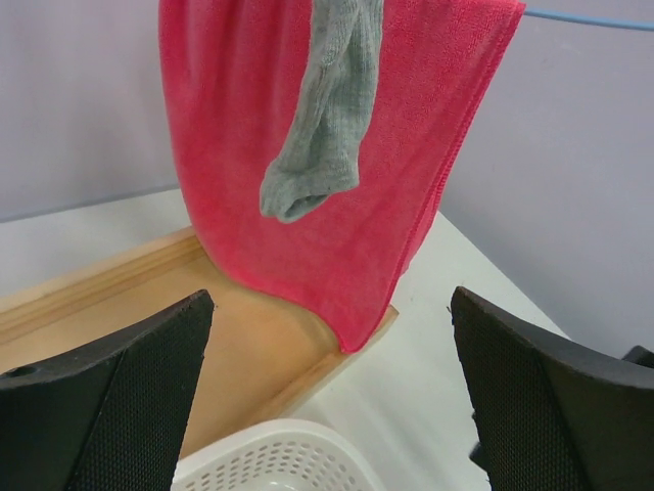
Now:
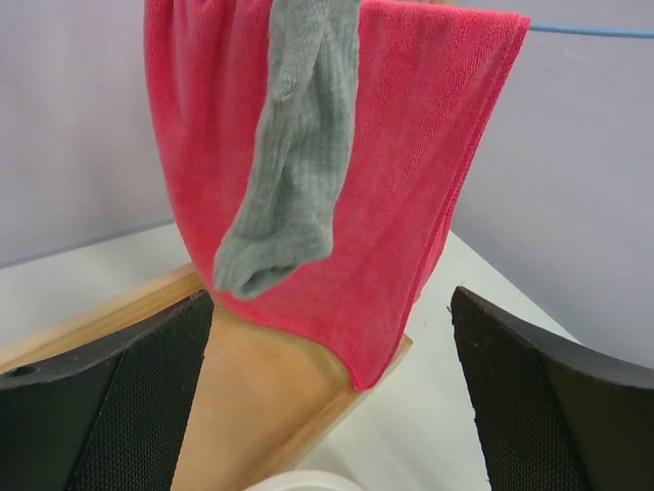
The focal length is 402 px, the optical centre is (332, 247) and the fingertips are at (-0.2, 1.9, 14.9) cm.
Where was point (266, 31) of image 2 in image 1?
[281, 1]
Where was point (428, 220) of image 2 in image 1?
[420, 192]
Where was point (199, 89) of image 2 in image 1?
[210, 54]
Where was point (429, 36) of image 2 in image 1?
[432, 15]
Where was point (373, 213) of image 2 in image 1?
[369, 183]
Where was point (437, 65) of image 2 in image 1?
[438, 44]
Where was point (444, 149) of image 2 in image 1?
[439, 125]
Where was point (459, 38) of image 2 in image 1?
[459, 18]
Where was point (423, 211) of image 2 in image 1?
[416, 183]
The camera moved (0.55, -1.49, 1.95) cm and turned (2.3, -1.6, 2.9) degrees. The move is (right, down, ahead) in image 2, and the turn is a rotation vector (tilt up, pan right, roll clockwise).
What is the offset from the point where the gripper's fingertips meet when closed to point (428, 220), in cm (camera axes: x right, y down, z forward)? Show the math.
In image 1: (420, 192)
Lens distortion: small
Corrected for the turn = (420, 192) rotated by (-2.3, 1.6, -2.9) degrees = (429, 203)
Disparity in y = 203 - 220 = -17 px
Pixels from centre = 203 - 247 = -44 px
Depth = (focal length · move down - pixels from centre · move ahead) / disparity = (402 · (-1.49) - (-44) · 1.95) / (-17) = (-598.98 - (-85.8)) / (-17) = -513.18 / (-17) = 30.2 cm
Right of the camera = (x - centre x) · depth / focal length = (428 - 332) · 30.2 / 402 = 7.2 cm
Down from the camera = (y - centre y) · depth / focal length = (220 - 247) · 30.2 / 402 = -2.0 cm
From the fingertips = (right, down, depth) - fingertips = (7.2, -2.0, 30.2) - (-0.2, 1.9, 14.9) = (7.4, -3.9, 15.3) cm
Would the fingertips close on that exact spot? no
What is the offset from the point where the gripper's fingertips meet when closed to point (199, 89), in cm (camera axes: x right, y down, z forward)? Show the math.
In image 1: (210, 54)
Lens distortion: small
Corrected for the turn = (210, 54) rotated by (-2.3, 1.6, -2.9) degrees = (215, 81)
Disparity in x = 215 - 199 = 16 px
Pixels from centre = 215 - 332 = -117 px
Depth = (focal length · move right - pixels from centre · move ahead) / disparity = (402 · 0.55 - (-117) · 1.95) / 16 = (221.1 - (-228.15)) / 16 = 449.25 / 16 = 28.1 cm
Right of the camera = (x - centre x) · depth / focal length = (199 - 332) · 28.1 / 402 = -9.3 cm
Down from the camera = (y - centre y) · depth / focal length = (89 - 247) · 28.1 / 402 = -11.0 cm
From the fingertips = (right, down, depth) - fingertips = (-9.3, -11.0, 28.1) - (-0.2, 1.9, 14.9) = (-9.1, -12.9, 13.2) cm
Would the fingertips close on that exact spot? no
